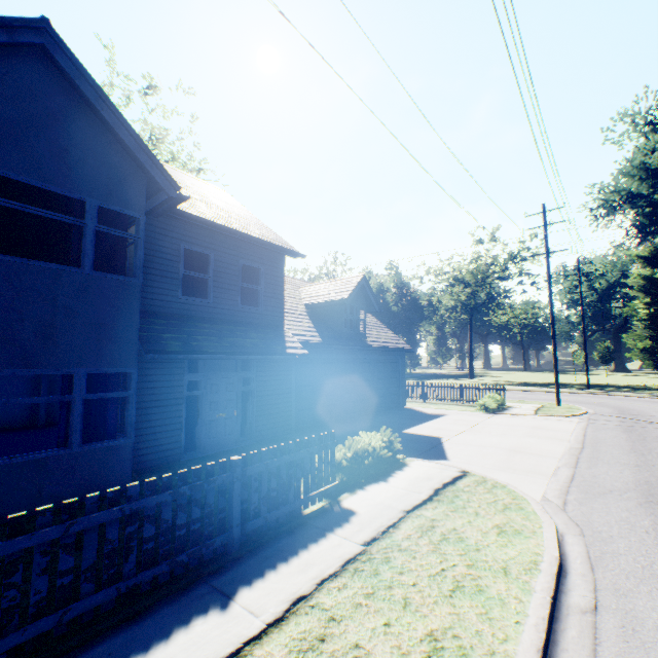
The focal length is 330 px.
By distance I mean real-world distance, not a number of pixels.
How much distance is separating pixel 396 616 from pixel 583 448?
378 inches

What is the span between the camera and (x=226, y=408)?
10.3 metres

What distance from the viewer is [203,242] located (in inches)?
395

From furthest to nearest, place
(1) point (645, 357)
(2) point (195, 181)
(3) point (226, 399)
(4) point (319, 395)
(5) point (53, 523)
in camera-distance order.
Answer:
1. (1) point (645, 357)
2. (2) point (195, 181)
3. (4) point (319, 395)
4. (3) point (226, 399)
5. (5) point (53, 523)

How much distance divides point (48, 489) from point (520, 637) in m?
7.50

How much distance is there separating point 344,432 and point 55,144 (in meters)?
11.4

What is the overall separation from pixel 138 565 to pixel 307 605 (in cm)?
246

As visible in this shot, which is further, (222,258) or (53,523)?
(222,258)

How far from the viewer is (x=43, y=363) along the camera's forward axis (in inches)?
239

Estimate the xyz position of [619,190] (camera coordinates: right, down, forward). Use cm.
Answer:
(3380, -1609, 3828)

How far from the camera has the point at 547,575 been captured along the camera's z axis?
395cm

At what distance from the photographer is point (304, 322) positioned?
1468 cm

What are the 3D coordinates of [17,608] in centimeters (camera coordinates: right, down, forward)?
(-280, 251, 296)

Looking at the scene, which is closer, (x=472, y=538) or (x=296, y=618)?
(x=296, y=618)

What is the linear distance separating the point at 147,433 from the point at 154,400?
2.72 ft

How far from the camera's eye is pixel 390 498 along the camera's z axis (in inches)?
245

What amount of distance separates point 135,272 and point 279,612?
7.06 metres

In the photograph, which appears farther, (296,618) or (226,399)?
(226,399)

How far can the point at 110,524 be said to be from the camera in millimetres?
3551

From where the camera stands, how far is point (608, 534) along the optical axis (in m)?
5.03

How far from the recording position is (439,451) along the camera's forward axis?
9688mm

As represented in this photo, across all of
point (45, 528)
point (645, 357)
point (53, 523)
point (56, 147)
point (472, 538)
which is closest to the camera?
point (45, 528)

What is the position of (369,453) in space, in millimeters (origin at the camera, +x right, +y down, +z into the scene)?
(1006, 3094, 8148)
